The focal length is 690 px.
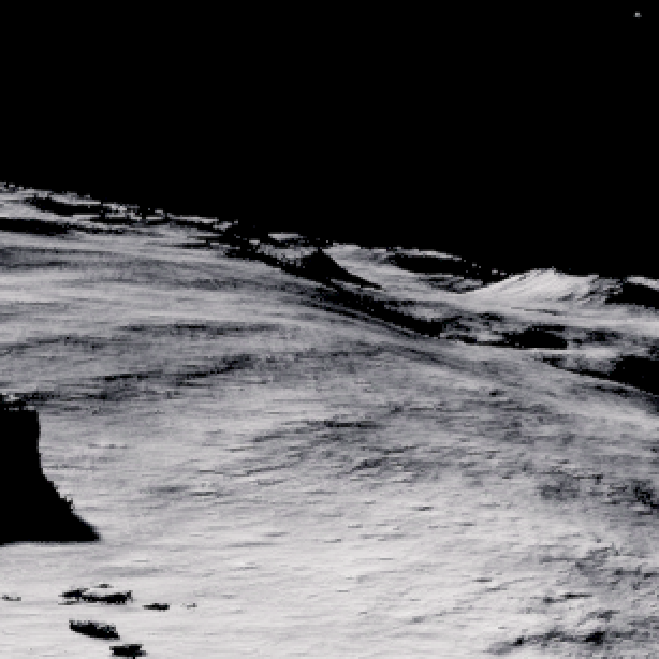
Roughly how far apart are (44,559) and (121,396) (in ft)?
109

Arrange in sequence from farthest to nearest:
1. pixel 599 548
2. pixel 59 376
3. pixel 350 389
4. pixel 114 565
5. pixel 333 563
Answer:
pixel 350 389
pixel 59 376
pixel 599 548
pixel 333 563
pixel 114 565

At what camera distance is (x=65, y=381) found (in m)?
59.7

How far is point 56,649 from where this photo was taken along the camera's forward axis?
50.8 feet

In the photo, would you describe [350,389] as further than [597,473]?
Yes

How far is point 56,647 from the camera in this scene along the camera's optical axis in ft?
51.3

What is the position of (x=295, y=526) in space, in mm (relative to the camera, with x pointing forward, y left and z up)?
(32173, 1522, -9554)

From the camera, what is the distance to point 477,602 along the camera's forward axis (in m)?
23.4

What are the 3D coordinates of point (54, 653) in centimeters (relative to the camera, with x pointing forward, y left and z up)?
(1517, 599, -723)

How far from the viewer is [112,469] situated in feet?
137

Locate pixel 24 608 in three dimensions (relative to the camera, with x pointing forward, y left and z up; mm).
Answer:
(18803, 8175, -7683)

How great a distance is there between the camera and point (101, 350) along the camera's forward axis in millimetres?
71180

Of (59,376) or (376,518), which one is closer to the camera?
(376,518)

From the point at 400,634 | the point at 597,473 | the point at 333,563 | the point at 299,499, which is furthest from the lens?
the point at 597,473

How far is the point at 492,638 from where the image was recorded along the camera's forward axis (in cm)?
2002

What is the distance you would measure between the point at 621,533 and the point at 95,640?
3033 centimetres

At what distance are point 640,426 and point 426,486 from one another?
41.2 meters

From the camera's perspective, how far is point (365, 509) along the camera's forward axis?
3596 cm

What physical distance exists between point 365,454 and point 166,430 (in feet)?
47.8

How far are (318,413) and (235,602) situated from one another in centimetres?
3671

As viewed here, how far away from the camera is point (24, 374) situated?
5995 centimetres

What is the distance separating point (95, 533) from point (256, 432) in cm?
2249

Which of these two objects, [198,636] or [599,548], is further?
[599,548]
